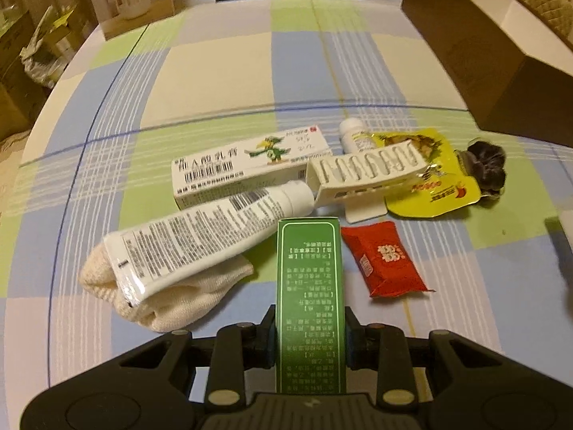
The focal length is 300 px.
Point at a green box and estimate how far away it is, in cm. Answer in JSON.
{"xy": [309, 314], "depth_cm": 12.5}
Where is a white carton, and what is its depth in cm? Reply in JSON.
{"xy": [274, 159], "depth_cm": 21.9}
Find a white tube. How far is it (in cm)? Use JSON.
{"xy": [152, 256], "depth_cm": 14.8}
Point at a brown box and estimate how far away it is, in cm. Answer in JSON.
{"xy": [514, 94], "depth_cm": 23.3}
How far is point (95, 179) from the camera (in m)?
0.23
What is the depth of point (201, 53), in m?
0.32
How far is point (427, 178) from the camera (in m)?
0.24
